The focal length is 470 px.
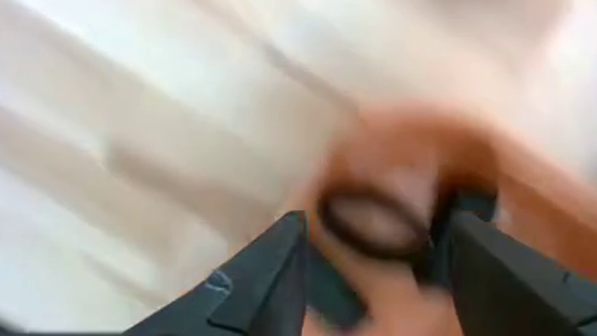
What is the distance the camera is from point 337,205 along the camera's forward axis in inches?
8.73

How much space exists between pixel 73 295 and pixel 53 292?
1.0 centimetres

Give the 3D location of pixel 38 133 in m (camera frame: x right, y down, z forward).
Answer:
(-0.118, -0.016, 0.227)

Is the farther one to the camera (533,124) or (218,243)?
(218,243)

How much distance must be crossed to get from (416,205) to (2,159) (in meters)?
0.194

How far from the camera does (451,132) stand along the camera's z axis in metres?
0.209

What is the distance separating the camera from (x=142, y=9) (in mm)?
209

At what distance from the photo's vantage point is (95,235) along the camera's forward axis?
0.778 ft

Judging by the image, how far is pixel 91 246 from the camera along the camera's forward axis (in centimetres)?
23.9

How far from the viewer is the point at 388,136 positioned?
0.701ft

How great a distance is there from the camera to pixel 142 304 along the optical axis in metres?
0.245

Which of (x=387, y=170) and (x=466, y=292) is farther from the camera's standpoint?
(x=387, y=170)

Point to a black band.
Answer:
(370,219)

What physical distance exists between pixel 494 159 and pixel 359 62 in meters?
0.075

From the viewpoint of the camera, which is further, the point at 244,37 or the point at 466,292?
the point at 244,37

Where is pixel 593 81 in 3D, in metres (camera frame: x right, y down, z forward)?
(0.133, -0.039, 0.201)

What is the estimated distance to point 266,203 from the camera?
22.7 cm

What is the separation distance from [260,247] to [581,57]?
186 mm
